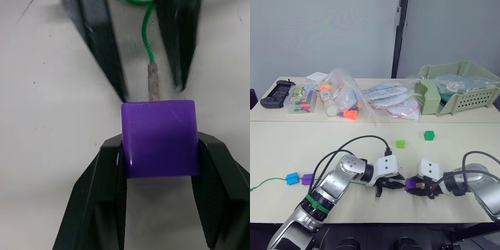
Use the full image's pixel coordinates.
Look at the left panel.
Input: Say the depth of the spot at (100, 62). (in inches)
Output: 3.8 in
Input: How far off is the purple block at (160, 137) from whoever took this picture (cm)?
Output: 7.6 cm
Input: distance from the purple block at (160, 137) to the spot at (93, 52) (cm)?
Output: 5.2 cm
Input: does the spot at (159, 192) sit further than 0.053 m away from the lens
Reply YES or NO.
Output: YES
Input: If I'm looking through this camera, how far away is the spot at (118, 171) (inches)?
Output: 2.6 in
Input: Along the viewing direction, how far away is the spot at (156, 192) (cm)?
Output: 9.0 cm
